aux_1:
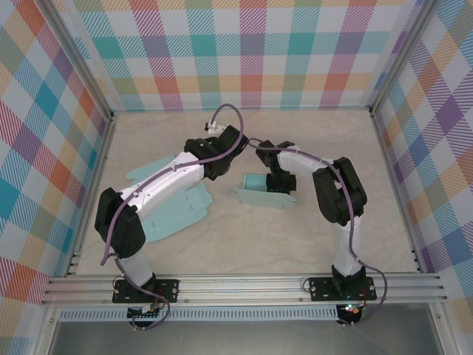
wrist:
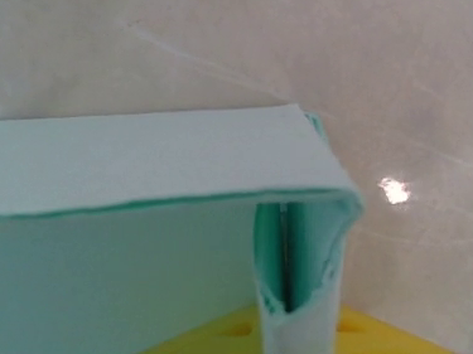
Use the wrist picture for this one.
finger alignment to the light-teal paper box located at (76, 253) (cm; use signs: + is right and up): [-3.5, 2.1]
